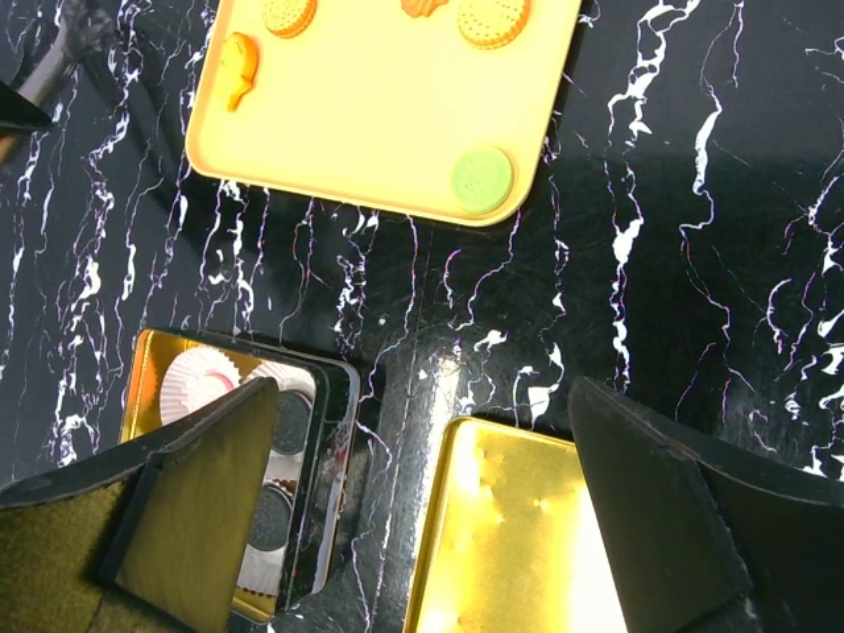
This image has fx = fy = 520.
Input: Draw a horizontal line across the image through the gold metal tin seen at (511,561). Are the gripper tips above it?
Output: Yes.
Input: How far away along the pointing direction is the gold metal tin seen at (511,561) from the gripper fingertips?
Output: Roughly 1.2 centimetres.
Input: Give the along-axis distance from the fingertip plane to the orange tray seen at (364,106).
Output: Roughly 29.2 centimetres.
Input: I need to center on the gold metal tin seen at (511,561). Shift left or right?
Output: Right.
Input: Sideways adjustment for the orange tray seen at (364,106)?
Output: 4.4 centimetres to the left.
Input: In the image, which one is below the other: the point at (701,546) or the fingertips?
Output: The point at (701,546).
